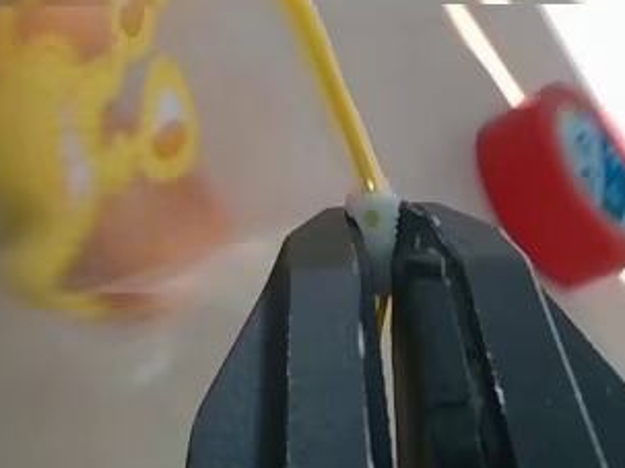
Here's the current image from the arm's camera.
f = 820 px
[request] How far from the camera would you say point column 287, row 318 is?
A: 2.1 cm
B: 12.6 cm
C: 3.9 cm
D: 7.0 cm
[reply] D
[request] Is point column 555, row 219 more distant from the camera than 100 cm?
A: Yes
B: No
[reply] B
[request] Next: point column 514, row 170 or point column 335, row 417, which is closer to the camera?
A: point column 514, row 170
B: point column 335, row 417
[reply] B
[request] Looking at this photo, is point column 601, row 378 or point column 551, row 190 farther from where the picture was taken?
A: point column 601, row 378
B: point column 551, row 190
[reply] B
[request] I'd like the distance from the camera to point column 428, row 304.
A: 22.5 cm
B: 7.5 cm
C: 4.3 cm
D: 13.0 cm
[reply] B
[request] How far are point column 551, row 190 and point column 514, row 170 from each other?
[reply] 2.2 cm
